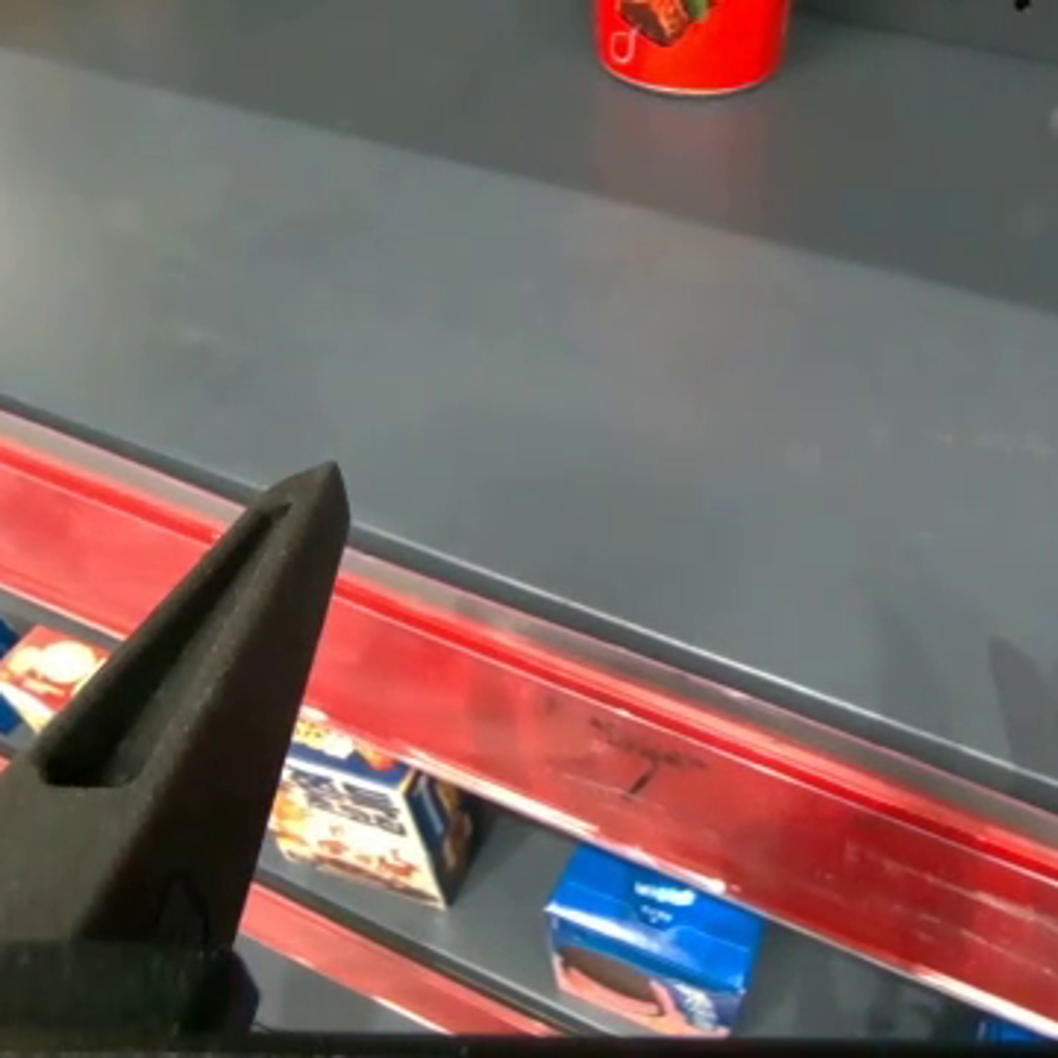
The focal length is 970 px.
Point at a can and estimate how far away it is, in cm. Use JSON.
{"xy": [689, 60], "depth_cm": 30.0}
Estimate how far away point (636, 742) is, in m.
0.168
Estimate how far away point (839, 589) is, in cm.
17.6
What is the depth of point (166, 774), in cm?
7.4
